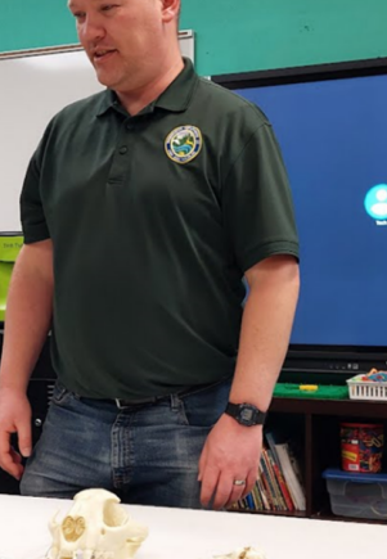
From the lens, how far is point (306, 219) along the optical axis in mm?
2604

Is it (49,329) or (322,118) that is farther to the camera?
(322,118)

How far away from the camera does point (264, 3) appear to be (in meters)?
2.80

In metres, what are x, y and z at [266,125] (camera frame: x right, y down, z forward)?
(0.11, -0.23, 1.23)

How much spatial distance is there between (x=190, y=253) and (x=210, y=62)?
184 cm

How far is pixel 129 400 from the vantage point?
3.91 ft

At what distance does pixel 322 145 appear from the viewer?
8.48ft

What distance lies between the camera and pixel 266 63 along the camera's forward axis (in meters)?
2.79

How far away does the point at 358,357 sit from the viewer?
252 cm

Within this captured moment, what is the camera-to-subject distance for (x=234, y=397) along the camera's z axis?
1.12 meters

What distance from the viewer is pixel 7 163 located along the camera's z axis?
124 inches

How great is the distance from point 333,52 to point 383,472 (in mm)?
1378

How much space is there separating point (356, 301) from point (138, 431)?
1503mm

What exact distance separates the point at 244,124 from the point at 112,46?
0.22 m

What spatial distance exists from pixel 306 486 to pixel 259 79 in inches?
51.7

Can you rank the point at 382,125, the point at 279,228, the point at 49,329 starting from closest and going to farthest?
the point at 279,228 < the point at 49,329 < the point at 382,125

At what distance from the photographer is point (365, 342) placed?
2543mm

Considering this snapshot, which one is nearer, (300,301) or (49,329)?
(49,329)

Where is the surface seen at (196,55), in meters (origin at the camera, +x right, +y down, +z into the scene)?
(0.01, -0.80, 2.90)

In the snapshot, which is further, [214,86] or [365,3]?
[365,3]

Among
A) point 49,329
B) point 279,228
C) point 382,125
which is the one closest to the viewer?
point 279,228

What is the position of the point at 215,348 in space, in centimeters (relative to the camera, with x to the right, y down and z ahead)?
(3, 10, 121)

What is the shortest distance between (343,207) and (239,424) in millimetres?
1591
